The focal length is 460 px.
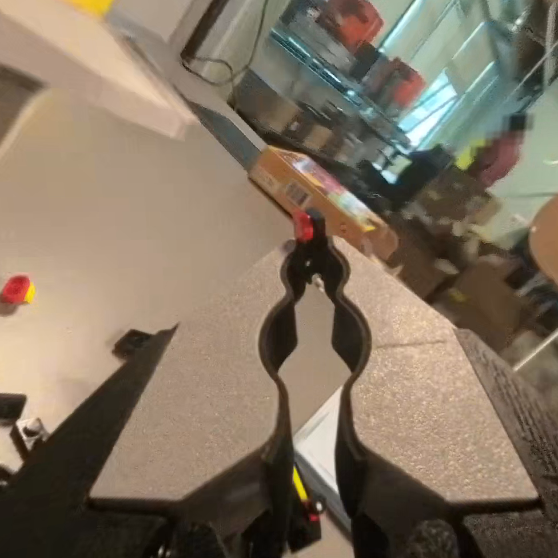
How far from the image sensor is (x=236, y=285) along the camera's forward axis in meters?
0.113

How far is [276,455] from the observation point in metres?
0.072

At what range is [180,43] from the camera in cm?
349.4

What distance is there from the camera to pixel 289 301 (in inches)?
4.13

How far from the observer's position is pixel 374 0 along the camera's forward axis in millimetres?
4755

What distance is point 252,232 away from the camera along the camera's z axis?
1.456ft

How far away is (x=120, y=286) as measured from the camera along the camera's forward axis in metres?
0.261

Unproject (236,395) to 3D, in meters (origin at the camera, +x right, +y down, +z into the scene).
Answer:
(-0.007, 0.021, 0.082)

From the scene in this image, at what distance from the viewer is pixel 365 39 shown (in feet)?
13.375

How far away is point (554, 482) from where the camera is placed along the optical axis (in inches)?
2.46
